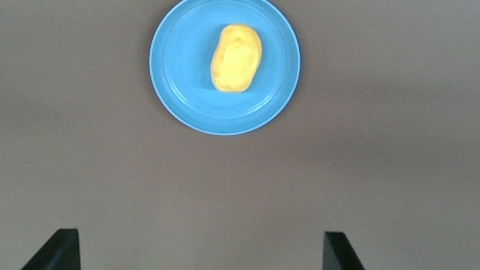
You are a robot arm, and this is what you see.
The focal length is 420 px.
<question>Can you estimate how wide the potato actually is?</question>
<answer>0.059 meters</answer>
<question>How much length does the potato have?</question>
<answer>0.088 meters</answer>
<question>How far from the camera would you say the plate is?</question>
<answer>0.568 meters</answer>
